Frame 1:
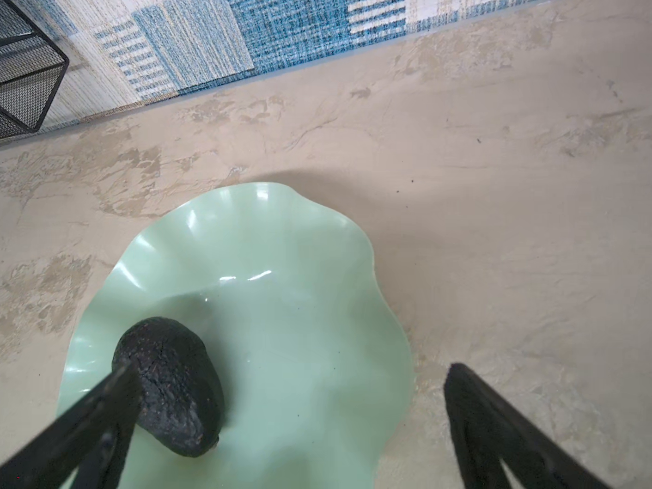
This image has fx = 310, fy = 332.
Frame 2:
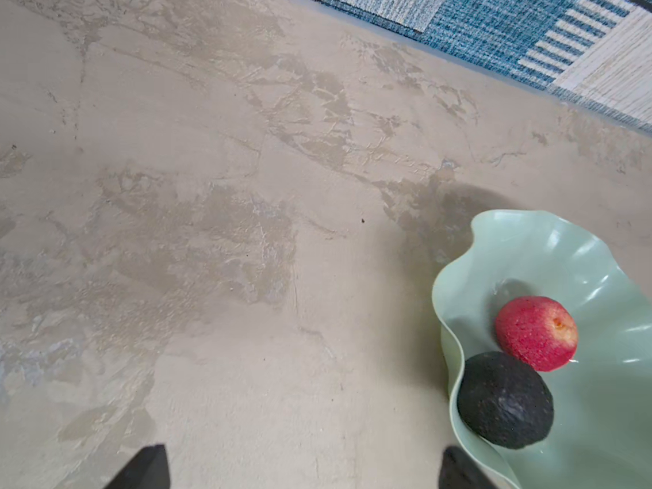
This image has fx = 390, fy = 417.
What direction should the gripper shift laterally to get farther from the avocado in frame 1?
Right
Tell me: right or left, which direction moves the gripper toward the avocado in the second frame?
Right
